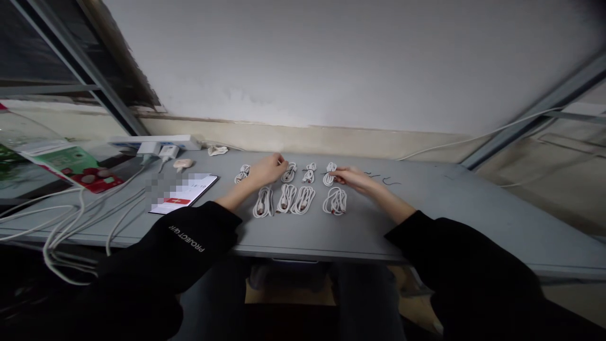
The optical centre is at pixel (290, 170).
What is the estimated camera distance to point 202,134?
50.7cm

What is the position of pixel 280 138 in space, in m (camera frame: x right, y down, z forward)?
(-0.036, -0.147, 0.512)

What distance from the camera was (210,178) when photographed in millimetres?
377

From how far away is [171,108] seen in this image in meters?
0.45

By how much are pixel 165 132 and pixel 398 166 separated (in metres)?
0.82

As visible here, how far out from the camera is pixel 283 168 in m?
0.33

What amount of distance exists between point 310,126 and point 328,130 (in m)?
0.06

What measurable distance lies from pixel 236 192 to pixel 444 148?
2.238 ft

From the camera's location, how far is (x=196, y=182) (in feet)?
1.17

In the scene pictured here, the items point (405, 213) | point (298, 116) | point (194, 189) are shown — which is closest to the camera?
point (405, 213)

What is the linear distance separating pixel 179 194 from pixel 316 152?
438 millimetres

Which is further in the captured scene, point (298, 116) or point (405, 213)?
point (298, 116)

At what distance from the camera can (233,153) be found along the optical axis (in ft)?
1.71

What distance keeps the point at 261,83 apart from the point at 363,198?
1.565 feet

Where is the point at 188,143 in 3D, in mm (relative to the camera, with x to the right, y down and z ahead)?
(-328, -119, 478)

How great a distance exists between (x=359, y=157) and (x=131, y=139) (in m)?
0.76

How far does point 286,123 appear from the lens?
0.47 meters

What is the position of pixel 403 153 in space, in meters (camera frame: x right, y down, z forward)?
(0.406, -0.081, 0.538)

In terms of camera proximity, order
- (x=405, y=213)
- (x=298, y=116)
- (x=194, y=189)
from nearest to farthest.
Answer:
1. (x=405, y=213)
2. (x=194, y=189)
3. (x=298, y=116)

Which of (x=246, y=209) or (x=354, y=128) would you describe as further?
(x=354, y=128)

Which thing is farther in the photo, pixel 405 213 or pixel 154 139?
pixel 154 139

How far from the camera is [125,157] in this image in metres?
0.50

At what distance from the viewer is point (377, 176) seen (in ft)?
1.40
